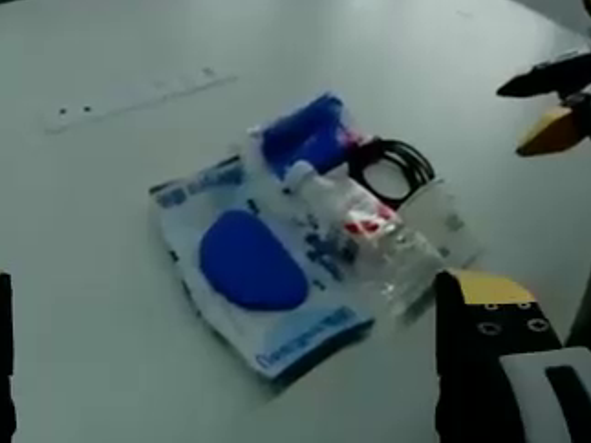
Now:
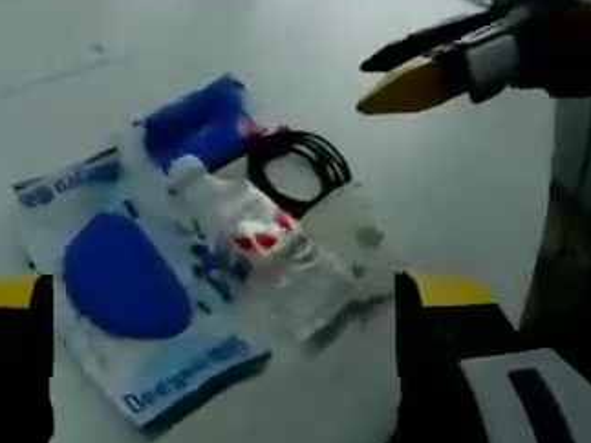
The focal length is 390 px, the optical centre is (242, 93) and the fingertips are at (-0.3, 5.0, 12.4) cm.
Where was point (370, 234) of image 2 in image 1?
[453, 221]
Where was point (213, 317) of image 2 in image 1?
[326, 292]
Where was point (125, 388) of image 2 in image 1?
[257, 349]
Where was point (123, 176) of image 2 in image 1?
[245, 180]
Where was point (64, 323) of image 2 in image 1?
[202, 298]
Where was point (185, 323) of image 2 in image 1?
[303, 297]
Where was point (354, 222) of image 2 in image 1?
[439, 211]
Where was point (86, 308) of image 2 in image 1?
[221, 286]
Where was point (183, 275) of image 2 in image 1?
[300, 259]
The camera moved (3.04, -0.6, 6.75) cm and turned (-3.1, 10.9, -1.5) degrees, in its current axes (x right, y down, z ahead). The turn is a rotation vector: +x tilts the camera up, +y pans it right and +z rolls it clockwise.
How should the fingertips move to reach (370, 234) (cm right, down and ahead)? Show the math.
In image 1: (453, 221)
Lens distortion: too large to triangulate
Depth: about 27.8 cm
Right of the camera: about 10.0 cm
Down from the camera: about 11.0 cm
Offset = (right, down, depth) - fingertips = (10.0, 11.0, 27.8) - (-0.3, 5.0, 12.4) = (10.3, 6.0, 15.4) cm
Between the fingers? no
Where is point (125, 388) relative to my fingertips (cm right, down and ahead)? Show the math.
In image 1: (257, 349)
Lens distortion: too large to triangulate
Depth: about 18.4 cm
Right of the camera: about -7.3 cm
Down from the camera: about 18.5 cm
Offset = (right, down, depth) - fingertips = (-7.3, 18.5, 18.4) - (-0.3, 5.0, 12.4) = (-7.0, 13.5, 6.0) cm
Between the fingers? no
